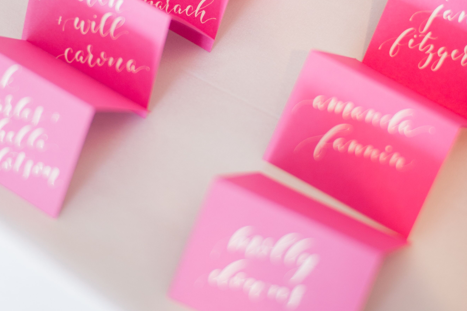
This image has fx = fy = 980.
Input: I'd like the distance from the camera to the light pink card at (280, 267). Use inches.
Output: Depth: 18 in.
